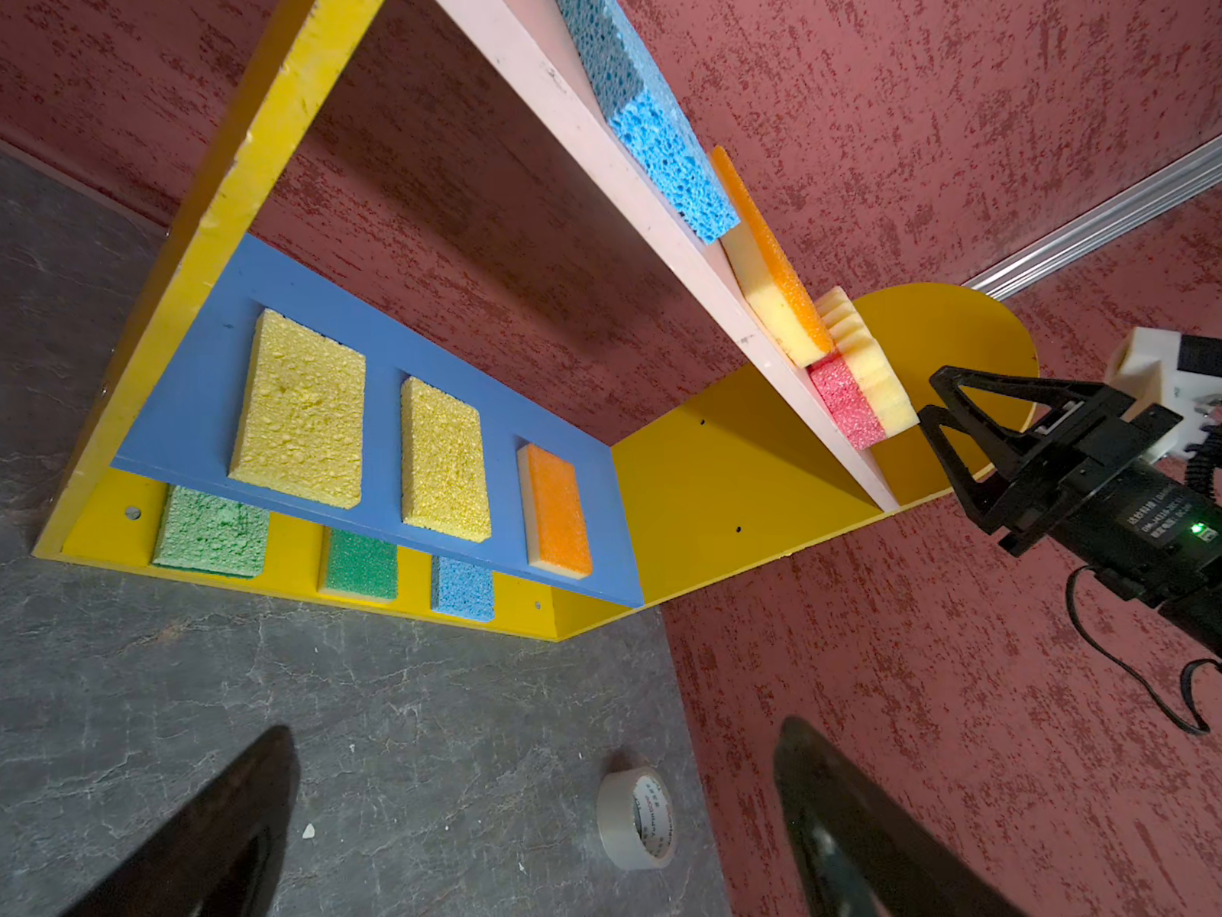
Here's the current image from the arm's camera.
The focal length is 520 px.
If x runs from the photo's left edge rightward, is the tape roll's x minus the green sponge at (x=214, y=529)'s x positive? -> Yes.
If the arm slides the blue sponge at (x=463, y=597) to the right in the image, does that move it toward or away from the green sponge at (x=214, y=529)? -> Away from.
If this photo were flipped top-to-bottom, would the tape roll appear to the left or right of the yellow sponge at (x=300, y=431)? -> Right.
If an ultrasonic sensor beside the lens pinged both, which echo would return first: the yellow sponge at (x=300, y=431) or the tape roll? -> The yellow sponge.
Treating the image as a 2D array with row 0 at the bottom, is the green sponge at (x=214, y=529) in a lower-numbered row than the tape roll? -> No.
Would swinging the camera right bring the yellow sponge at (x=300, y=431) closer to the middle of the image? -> No.
